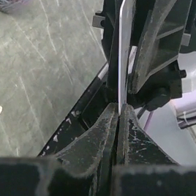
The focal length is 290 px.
Input: If I'm looking through this camera, how far away is the spot at pixel (45, 121)?
(A) 10.7 cm
(B) 5.6 cm
(C) 20.4 cm
(D) 39.1 cm
Output: (D)
Input: how far apart the spot at pixel (67, 86) and the spot at pixel (123, 189)
(A) 15.5 cm
(B) 25.7 cm
(C) 42.4 cm
Output: (C)
Input: How far is the spot at pixel (33, 92) from me, looking through this camera?
(A) 23.0 cm
(B) 39.0 cm
Output: (B)
Input: Please tell me the depth of the spot at pixel (4, 57) as seen from the camera.
(A) 36.9 cm
(B) 17.4 cm
(C) 8.2 cm
Output: (A)
Input: Hey, which is nearer the camera, the spot at pixel (109, 18) or the spot at pixel (67, 86)?
(A) the spot at pixel (109, 18)
(B) the spot at pixel (67, 86)
Output: (A)
Input: Checking: how far is the spot at pixel (45, 121) from the spot at pixel (33, 92)?
(A) 2.2 cm
(B) 4.2 cm
Output: (B)
Input: How far does the spot at pixel (123, 189) lie from the point of view of this shot?
(A) 3.2 cm
(B) 2.2 cm
Output: (A)
